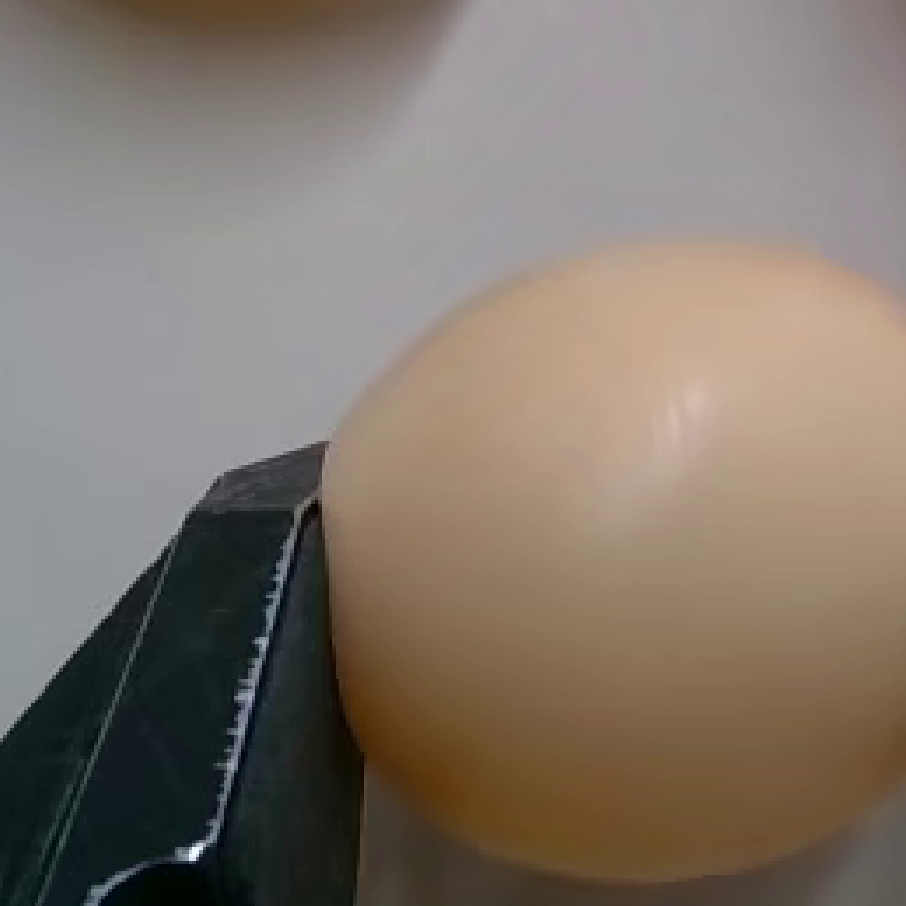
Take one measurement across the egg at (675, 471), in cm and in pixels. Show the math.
Actual size ≈ 3.7 cm
Opposite edges: (675, 243), (675, 876)
Size in pixels = 876 - 243 = 633 px
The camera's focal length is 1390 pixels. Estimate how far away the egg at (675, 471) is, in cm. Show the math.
Depth = focal length × actual size / size in pixels = 1390 × 3.7 / 633 = 8.1 cm
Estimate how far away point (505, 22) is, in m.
0.131
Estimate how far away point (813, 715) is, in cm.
7.6
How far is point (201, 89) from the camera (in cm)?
12.1
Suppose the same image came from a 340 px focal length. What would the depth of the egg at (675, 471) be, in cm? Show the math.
Depth = focal length × actual size / size in pixels = 340 × 3.7 / 633 = 2.0 cm
